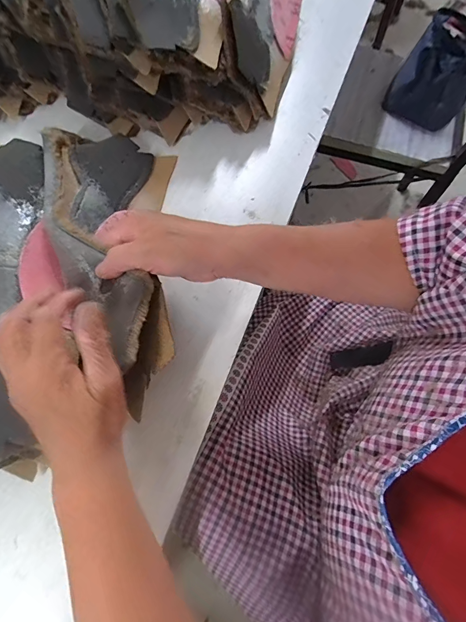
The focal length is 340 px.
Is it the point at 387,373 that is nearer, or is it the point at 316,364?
the point at 387,373

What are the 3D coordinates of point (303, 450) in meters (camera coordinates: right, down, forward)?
(0.093, 0.185, 0.452)

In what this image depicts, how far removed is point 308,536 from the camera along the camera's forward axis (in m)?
0.35

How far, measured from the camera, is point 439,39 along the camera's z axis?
2.582 feet

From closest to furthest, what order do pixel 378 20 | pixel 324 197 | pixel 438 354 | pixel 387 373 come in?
pixel 438 354
pixel 387 373
pixel 324 197
pixel 378 20

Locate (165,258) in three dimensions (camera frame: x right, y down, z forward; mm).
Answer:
(-56, -43, 287)

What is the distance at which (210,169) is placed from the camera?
17.56 inches

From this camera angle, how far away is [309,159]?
46.4 centimetres

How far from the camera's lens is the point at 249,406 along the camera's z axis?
458 mm

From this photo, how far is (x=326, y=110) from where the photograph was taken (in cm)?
48.9

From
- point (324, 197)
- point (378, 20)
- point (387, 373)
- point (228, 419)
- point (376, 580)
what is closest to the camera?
point (376, 580)

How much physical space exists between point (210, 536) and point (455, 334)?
313 mm

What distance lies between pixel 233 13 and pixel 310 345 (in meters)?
0.46

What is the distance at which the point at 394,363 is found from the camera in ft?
1.07

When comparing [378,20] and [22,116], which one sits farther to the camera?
[378,20]

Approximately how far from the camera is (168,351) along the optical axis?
0.29 m

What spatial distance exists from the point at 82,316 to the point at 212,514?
0.833 feet

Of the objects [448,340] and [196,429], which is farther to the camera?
[196,429]

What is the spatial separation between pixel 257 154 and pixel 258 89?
7.4 centimetres

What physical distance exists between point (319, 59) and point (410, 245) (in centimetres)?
39.5

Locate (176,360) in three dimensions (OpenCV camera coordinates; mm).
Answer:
(-59, 52, 361)

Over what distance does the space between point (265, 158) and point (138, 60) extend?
0.18 metres

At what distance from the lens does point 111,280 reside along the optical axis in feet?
1.01
